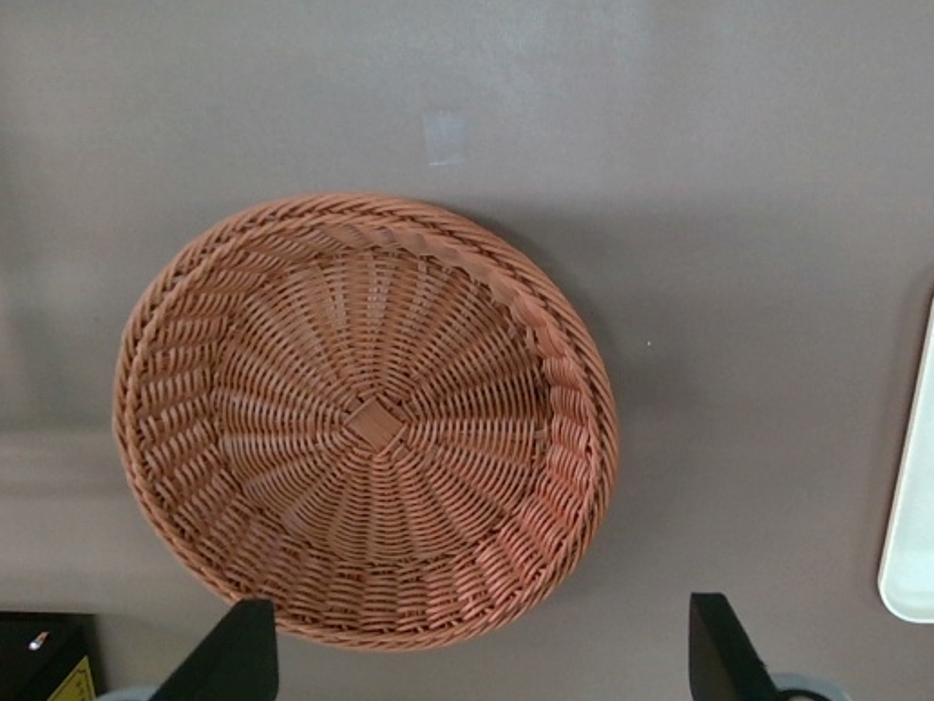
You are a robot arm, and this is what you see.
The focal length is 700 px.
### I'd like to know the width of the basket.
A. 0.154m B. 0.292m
B. 0.292m

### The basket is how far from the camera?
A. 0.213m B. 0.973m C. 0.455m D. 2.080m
C. 0.455m

